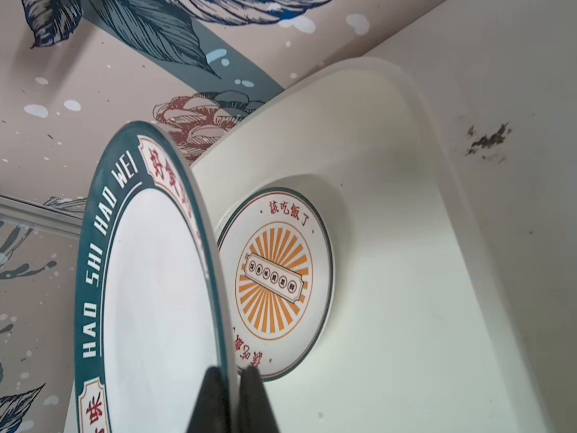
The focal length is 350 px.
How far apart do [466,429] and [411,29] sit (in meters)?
0.304

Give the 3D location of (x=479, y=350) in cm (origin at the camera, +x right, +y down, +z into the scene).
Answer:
(11.3, 7.5, 24.5)

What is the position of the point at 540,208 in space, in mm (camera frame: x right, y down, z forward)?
(153, -6, 248)

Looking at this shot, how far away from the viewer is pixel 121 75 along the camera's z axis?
409mm

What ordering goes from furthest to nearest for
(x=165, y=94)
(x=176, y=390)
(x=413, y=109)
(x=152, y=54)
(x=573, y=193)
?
1. (x=165, y=94)
2. (x=152, y=54)
3. (x=573, y=193)
4. (x=413, y=109)
5. (x=176, y=390)

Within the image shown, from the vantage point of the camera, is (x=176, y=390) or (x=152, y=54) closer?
(x=176, y=390)

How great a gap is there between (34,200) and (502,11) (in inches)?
32.80

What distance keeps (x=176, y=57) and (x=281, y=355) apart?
0.327m

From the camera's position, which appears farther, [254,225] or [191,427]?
[254,225]

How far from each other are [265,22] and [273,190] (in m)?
0.168

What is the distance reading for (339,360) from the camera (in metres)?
0.305

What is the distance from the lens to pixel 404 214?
0.298 metres

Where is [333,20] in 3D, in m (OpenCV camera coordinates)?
(0.044, -0.191, 0.361)

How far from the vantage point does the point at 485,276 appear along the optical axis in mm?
171

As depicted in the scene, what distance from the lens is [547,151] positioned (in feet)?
0.829

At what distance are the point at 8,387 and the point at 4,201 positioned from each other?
352 millimetres

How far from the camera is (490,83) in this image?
286 mm

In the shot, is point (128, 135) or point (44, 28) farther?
point (44, 28)

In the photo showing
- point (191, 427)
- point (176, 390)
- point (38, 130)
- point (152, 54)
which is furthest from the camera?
point (38, 130)

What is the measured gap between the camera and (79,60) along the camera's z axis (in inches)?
15.03

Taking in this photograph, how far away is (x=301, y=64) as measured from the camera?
0.409 meters

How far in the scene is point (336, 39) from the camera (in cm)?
38.2
